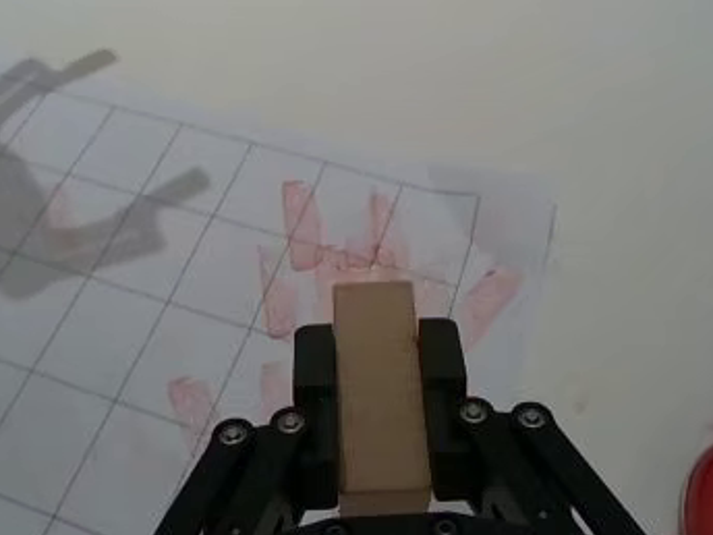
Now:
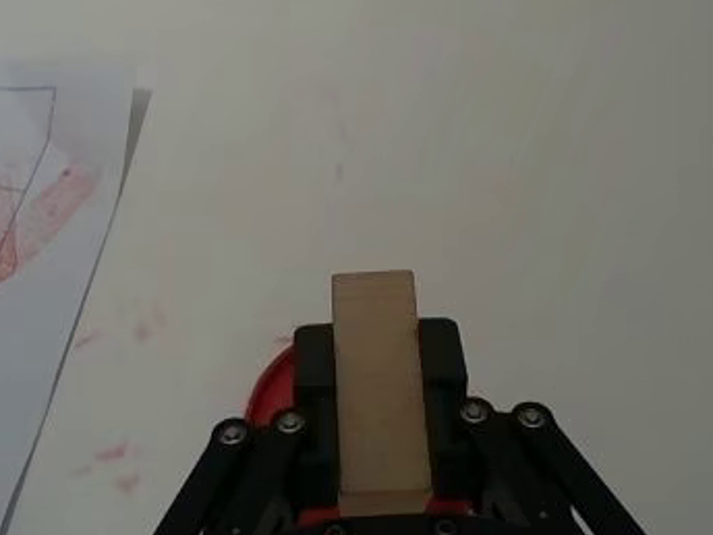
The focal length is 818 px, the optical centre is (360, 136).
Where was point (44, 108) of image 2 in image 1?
[468, 211]
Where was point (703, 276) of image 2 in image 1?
out of view
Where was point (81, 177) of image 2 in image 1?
[506, 278]
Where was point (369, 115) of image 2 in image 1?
out of view
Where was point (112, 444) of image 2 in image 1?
hidden
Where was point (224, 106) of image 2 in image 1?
[628, 226]
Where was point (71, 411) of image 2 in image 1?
hidden
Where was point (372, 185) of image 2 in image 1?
out of view
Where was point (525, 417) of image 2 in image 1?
on the gripper
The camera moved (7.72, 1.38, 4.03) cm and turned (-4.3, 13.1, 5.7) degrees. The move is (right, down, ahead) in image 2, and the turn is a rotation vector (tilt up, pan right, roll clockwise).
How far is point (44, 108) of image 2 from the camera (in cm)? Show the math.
Match in image 1: (468, 211)
Lens distortion: small
Without the rotation = (468, 211) rotated by (4.3, -13.1, -5.7) degrees = (284, 147)
Parallax in x = 284 - 44 = 240 px
Pixels from centre = 284 - 360 = -76 px
Depth = (focal length × move right - pixels from centre × move ahead) / parallax = (818 × 7.72 - (-76) × 4.03) / 240 = (6314.96 - (-306.28)) / 240 = 6621.24 / 240 = 27.6 cm
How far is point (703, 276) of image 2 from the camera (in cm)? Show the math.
Match in image 1: out of view, so can't triangulate
Depth by eye ≈ 26.6 cm
